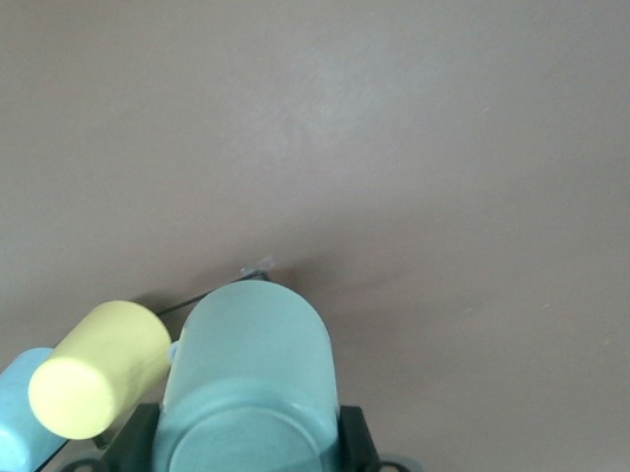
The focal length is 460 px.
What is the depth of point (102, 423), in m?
0.289
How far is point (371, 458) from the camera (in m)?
0.121
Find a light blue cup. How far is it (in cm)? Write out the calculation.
Position in the image: (247, 459)
Opposite edges: (163, 411), (336, 411)
Size in pixels = 336 - 163 = 173 px
Actual size: about 5.0 cm
Distance = focal length * actual size / size in pixels = 460 * 5.0 / 173 = 13.3 cm
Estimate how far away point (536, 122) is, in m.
0.382
